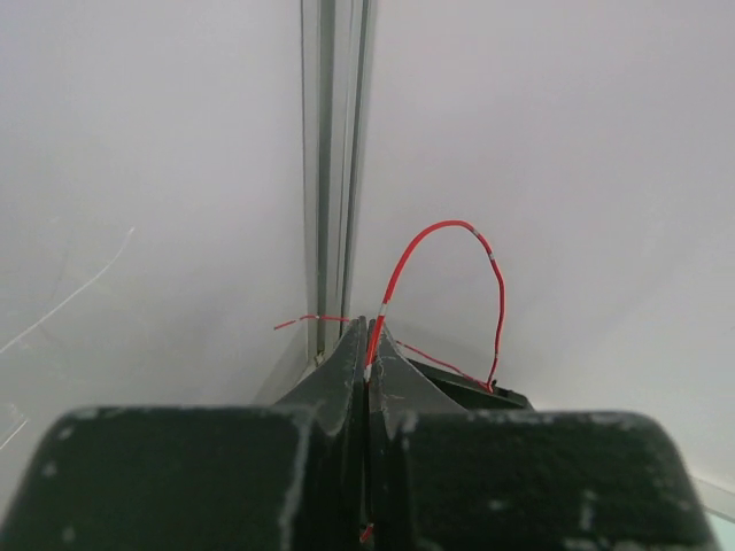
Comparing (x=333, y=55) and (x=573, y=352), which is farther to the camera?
(x=573, y=352)

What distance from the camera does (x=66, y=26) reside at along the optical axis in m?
0.126

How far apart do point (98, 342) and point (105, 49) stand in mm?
109

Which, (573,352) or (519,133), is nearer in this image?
(519,133)

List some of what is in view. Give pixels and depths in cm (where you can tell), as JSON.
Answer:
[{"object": "thin red wire", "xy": [446, 224]}, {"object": "black tray", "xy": [482, 396], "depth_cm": 31.7}, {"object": "corner post", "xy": [335, 172], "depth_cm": 29.4}]

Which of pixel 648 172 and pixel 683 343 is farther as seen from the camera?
pixel 683 343

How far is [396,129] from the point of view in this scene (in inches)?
11.00

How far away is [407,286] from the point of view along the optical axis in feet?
1.219

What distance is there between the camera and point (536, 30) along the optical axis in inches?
8.44

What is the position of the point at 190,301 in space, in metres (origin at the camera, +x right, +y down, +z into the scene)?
(-0.093, 0.011, 0.231)

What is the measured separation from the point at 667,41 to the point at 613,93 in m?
0.028

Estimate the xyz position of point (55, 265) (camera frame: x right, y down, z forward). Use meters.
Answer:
(-0.106, -0.005, 0.149)

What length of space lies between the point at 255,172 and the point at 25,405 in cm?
14.8

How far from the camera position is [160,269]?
0.200 m

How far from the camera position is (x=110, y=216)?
6.44 inches

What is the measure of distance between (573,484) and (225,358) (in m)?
0.283

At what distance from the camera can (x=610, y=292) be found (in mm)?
294

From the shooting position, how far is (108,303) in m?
0.177
